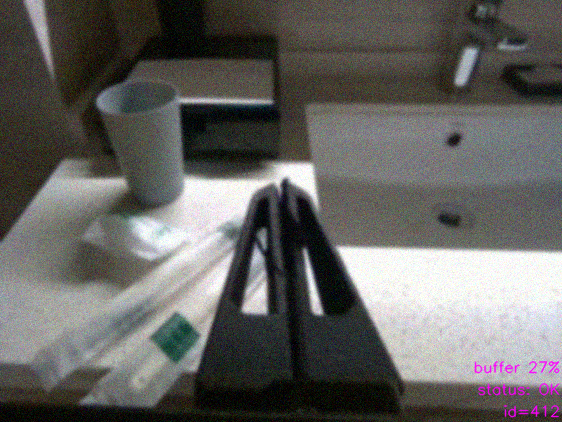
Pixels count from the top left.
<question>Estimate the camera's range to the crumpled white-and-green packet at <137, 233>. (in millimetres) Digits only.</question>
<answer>325</answer>
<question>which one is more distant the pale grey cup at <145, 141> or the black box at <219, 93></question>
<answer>black box</answer>
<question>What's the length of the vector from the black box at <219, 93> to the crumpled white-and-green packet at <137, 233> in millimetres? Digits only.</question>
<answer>212</answer>
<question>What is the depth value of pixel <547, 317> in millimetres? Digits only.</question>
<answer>315</answer>
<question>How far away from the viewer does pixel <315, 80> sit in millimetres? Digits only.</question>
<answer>655</answer>
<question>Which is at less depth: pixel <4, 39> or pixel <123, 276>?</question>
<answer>pixel <123, 276></answer>
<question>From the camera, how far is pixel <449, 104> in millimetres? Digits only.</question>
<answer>608</answer>
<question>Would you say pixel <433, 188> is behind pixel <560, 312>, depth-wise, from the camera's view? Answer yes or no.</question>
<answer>Yes</answer>
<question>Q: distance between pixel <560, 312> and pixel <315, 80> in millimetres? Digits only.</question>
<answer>480</answer>
